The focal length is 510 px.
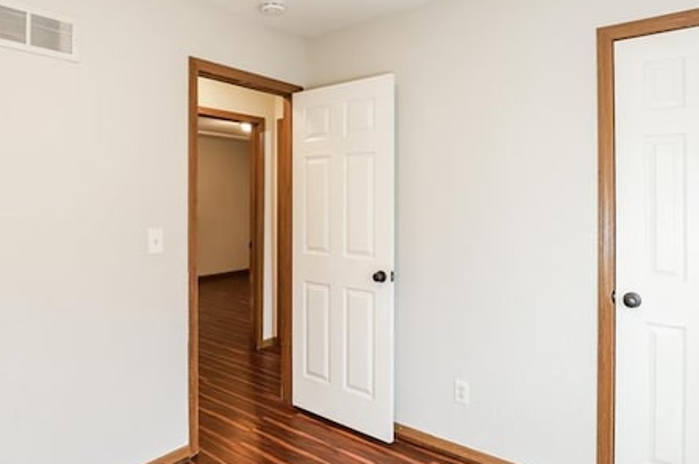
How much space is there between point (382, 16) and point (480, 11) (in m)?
0.61

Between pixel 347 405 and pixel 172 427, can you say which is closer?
pixel 172 427

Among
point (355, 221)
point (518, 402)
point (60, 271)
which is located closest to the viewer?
point (60, 271)

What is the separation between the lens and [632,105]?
7.24 ft

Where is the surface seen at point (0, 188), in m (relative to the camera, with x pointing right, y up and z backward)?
(-1.37, 0.17, -1.93)

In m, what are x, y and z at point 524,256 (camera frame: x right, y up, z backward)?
(0.85, -0.12, -2.50)

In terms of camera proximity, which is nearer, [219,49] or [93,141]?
[93,141]

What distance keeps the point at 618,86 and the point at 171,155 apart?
2099mm

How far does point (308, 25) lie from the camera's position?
3.10 meters

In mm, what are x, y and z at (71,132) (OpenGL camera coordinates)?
(-1211, 434, -2155)

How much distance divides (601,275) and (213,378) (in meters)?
2.85

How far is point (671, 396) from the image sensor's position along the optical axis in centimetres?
214

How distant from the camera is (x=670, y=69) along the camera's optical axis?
2124mm

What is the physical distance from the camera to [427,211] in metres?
2.84

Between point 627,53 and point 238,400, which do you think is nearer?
point 627,53

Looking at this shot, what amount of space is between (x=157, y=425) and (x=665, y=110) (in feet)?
8.97

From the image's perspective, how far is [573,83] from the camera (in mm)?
2348

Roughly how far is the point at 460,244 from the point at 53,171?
1.97 meters

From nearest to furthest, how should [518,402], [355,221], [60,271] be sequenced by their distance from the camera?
1. [60,271]
2. [518,402]
3. [355,221]

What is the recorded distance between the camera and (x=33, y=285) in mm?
2030

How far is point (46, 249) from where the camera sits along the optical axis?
2.07 meters

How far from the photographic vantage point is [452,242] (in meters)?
2.74

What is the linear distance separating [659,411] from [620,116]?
1.26 metres
